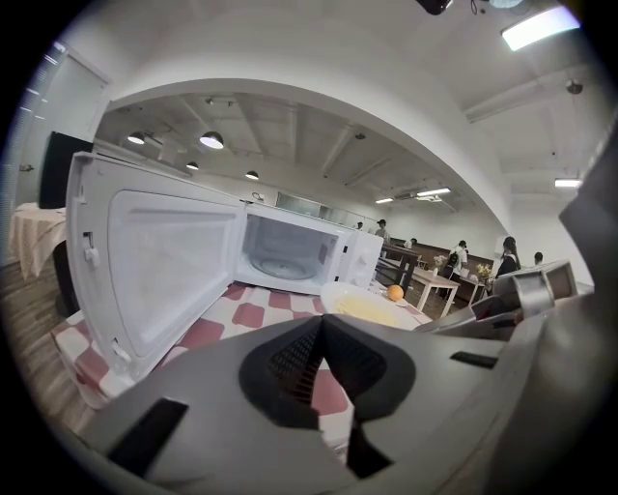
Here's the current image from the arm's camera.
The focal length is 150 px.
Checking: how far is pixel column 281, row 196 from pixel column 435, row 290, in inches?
223.6 inches
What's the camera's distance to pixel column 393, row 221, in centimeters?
537.4 centimeters
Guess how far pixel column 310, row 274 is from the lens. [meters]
0.537 meters
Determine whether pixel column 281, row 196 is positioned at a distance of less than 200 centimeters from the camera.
no
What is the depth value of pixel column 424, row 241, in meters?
4.360 meters
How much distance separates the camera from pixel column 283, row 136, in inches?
127.5 inches
